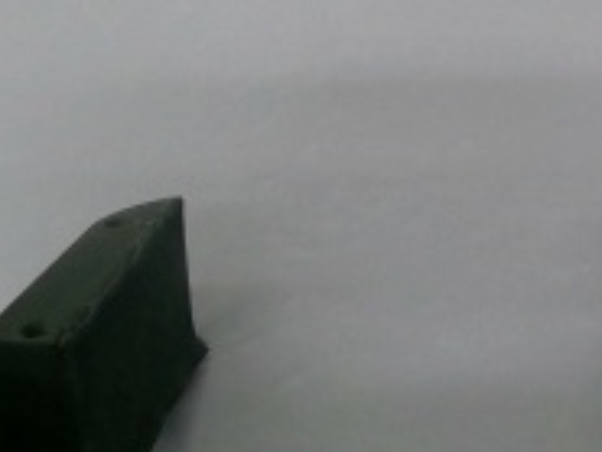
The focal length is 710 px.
range to the spot at pixel [177, 440]: 103 mm.
est. distance the spot at pixel [349, 170] to the spot at pixel [177, 440]: 51 mm.
sensor-to-spot at pixel [157, 17] distance: 142 mm.
depth at the spot at pixel [73, 359]: 65 mm.
